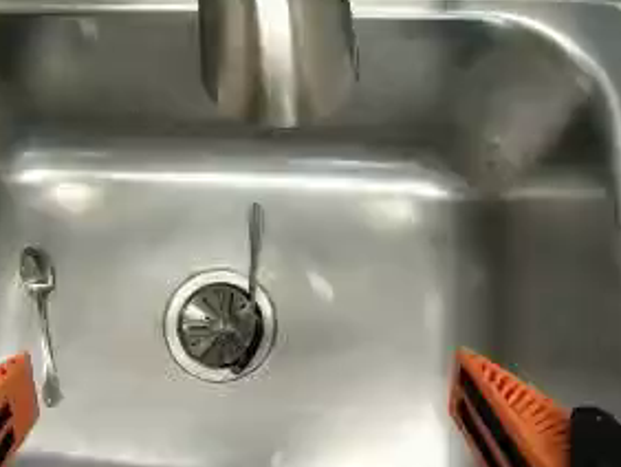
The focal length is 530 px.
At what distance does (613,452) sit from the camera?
0.128 meters

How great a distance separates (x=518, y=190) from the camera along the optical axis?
460 millimetres

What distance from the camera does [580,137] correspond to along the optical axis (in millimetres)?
392

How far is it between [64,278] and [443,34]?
0.409 metres

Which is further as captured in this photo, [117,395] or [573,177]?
[117,395]

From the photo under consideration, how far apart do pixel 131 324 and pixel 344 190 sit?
258mm

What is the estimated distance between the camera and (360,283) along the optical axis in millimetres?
534

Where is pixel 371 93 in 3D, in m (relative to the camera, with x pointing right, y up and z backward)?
(0.049, 0.119, -0.464)

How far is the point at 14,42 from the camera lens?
1.269 ft

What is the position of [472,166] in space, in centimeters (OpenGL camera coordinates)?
(14.5, 6.1, -51.0)

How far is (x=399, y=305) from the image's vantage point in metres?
0.528

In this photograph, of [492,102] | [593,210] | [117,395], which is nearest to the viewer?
[593,210]

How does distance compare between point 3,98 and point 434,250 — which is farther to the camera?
point 434,250

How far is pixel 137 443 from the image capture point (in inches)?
18.93

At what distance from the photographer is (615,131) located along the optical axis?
0.370m

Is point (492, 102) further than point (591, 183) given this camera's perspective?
Yes

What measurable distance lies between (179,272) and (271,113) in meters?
0.395

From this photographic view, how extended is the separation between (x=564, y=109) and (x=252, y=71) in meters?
0.315

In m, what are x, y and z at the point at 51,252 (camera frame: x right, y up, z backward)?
(-0.267, -0.019, -0.511)

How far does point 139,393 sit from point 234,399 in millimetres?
93

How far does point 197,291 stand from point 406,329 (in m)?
0.209

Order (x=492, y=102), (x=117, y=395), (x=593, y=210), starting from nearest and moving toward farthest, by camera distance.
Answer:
(x=593, y=210) → (x=492, y=102) → (x=117, y=395)

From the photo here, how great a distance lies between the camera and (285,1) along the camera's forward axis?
0.495ft
